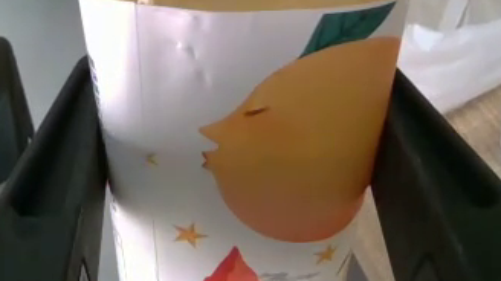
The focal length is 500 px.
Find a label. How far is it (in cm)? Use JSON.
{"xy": [243, 95], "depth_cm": 7.8}
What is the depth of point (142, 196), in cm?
9.4
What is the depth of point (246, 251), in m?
0.095
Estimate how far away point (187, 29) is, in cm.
7.3
